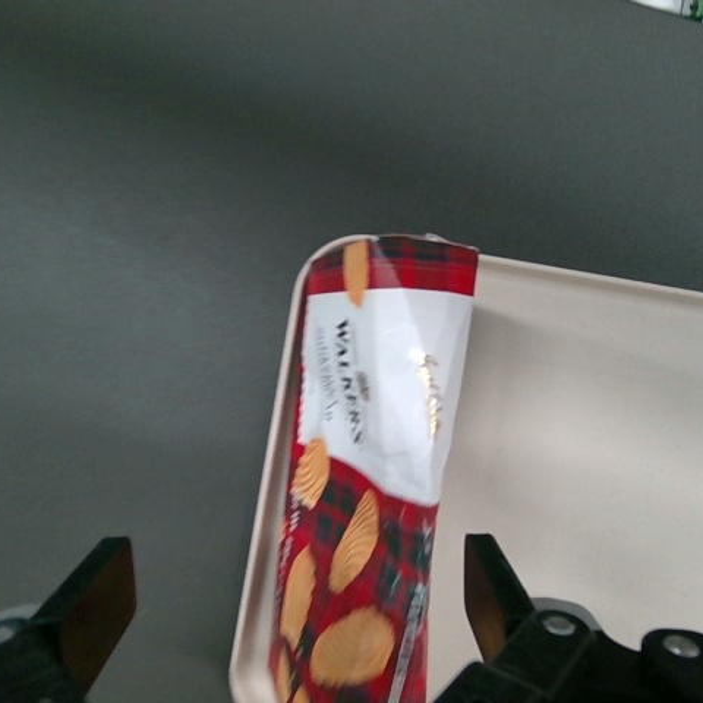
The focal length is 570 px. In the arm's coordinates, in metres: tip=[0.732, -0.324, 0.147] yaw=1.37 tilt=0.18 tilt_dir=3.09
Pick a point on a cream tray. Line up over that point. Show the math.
Cream tray: at (624, 440)
Where the gripper would land: (315, 476)
Error right in the picture ≈ 0.159 m
Error up in the picture ≈ 0.010 m
Picture right, in the arm's axes = (cos(yaw), sin(yaw)) = (cos(1.37), sin(1.37)) = (0.199, 0.980)
Picture up, in the arm's axes = (-sin(yaw), cos(yaw)) = (-0.980, 0.199)
Move = error right × picture right + error up × picture up = 0.159 × (0.199, 0.980) + 0.010 × (-0.980, 0.199) = (0.022, 0.158) m
Goal = tip + move = (0.732, -0.324) + (0.022, 0.158) = (0.754, -0.166) m
Length of the move = √(0.022² + 0.158²) = 0.160 m
Lined up already (within 0.02 m)? 0.160 ≥ 0.02, so no
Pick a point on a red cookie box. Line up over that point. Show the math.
Red cookie box: at (369, 485)
Where the gripper would land: (315, 476)
Error right in the picture ≈ 0.023 m
Error up in the picture ≈ 0.005 m
Picture right, in the arm's axes = (cos(yaw), sin(yaw)) = (cos(1.37), sin(1.37)) = (0.199, 0.980)
Picture up, in the arm's axes = (-sin(yaw), cos(yaw)) = (-0.980, 0.199)
Move = error right × picture right + error up × picture up = 0.023 × (0.199, 0.980) + 0.005 × (-0.980, 0.199) = (0.000, 0.024) m
Goal = tip + move = (0.732, -0.324) + (0.000, 0.024) = (0.732, -0.300) m
Length of the move = √(0.000² + 0.024²) = 0.024 m
Lined up already (within 0.02 m)? 0.024 ≥ 0.02, so no
